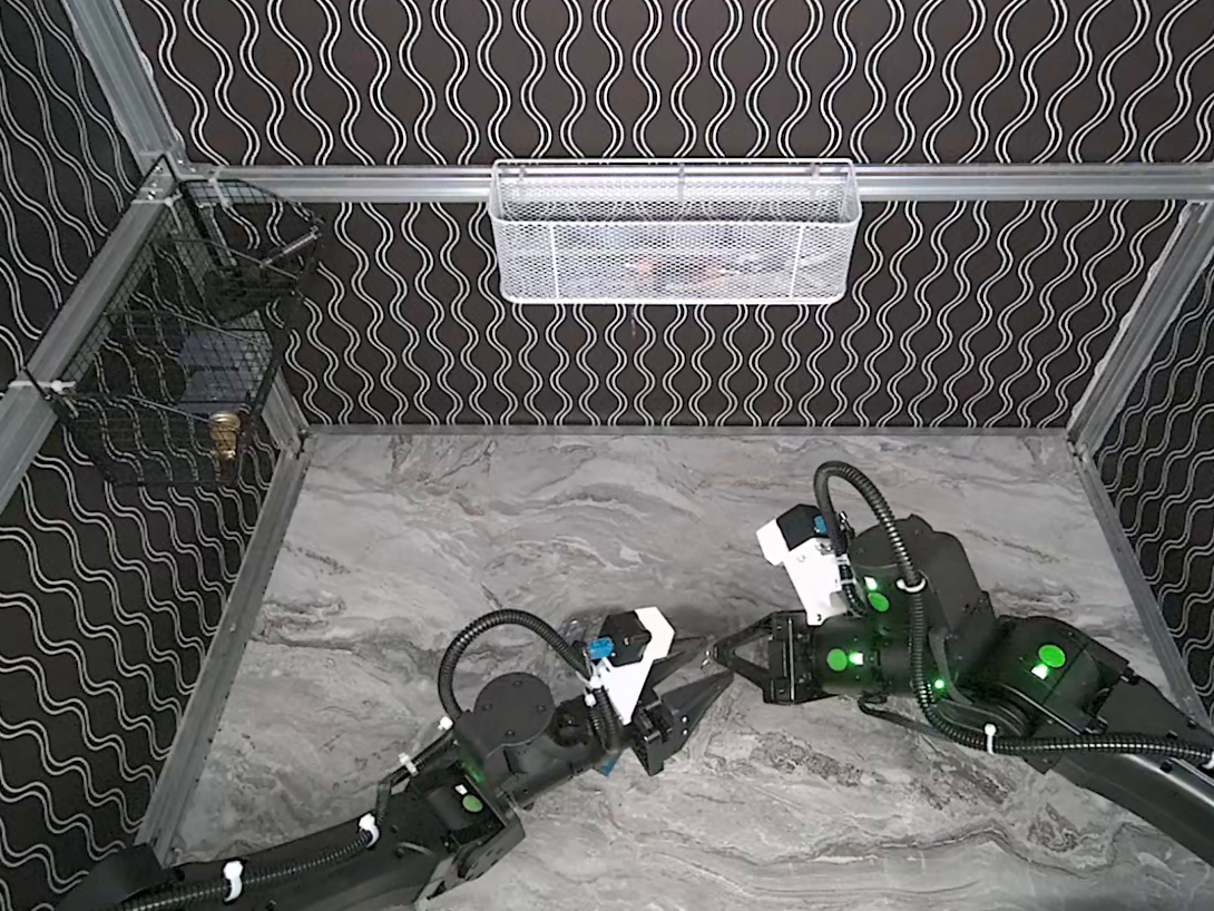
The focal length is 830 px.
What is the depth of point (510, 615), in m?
0.555
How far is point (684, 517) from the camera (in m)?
1.127
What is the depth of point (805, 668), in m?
0.605
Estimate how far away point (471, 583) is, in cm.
106.2
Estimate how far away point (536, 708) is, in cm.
58.9
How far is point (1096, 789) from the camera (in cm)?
47.8
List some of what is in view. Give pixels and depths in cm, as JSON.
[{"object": "aluminium back crossbar", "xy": [198, 179], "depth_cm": 92.2}]
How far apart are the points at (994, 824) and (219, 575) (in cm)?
97.3
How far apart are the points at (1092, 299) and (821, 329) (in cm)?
34.7
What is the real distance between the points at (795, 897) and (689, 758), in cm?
17.4
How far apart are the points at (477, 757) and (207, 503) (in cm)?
66.6
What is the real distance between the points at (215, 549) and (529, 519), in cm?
39.9
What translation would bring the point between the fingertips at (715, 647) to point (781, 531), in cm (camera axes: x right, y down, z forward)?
4.7, -9.7, -4.8
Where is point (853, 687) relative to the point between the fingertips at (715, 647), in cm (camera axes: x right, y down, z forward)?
8.9, 1.3, -10.2
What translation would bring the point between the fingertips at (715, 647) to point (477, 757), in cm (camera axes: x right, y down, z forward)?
-17.4, 5.7, -11.9
